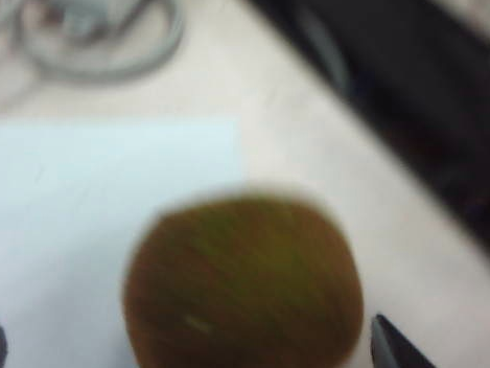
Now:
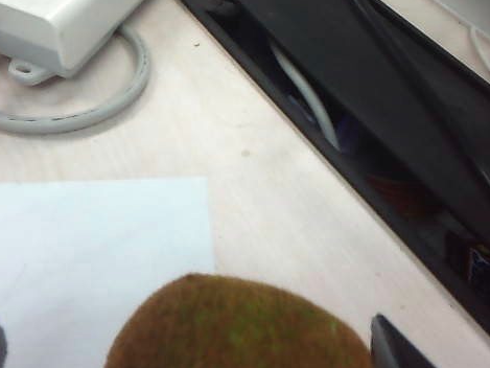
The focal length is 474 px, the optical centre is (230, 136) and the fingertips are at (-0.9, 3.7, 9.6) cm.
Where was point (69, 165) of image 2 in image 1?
[117, 109]
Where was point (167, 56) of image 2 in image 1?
[198, 14]
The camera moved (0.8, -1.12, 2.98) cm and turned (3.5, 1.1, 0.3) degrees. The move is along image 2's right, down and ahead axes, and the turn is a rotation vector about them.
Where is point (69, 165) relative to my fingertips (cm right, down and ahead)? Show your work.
In image 1: (117, 109)
Lens distortion: small
Without the rotation = (117, 109) rotated by (-3.5, -1.1, -0.3) degrees = (107, 139)
Disparity in x = 107 − 69 = 38 px
Pixels from centre = 107 − 230 = -123 px
Depth = (focal length × move right − pixels from centre × move ahead) / disparity = (474 × 0.8 − (-123) × 2.98) / 38 = (379.2 − (-366.54)) / 38 = 745.74 / 38 = 19.6 cm
Right of the camera = (x − centre x) × depth / focal length = (69 − 230) × 19.6 / 474 = -6.7 cm
Down from the camera = (y − centre y) × depth / focal length = (165 − 136) × 19.6 / 474 = 1.2 cm
From the fingertips = (right, down, depth) − fingertips = (-6.7, 1.2, 19.6) − (-0.9, 3.7, 9.6) = (-5.8, -2.5, 10.0) cm
Would closing now pinch that exact spot? no
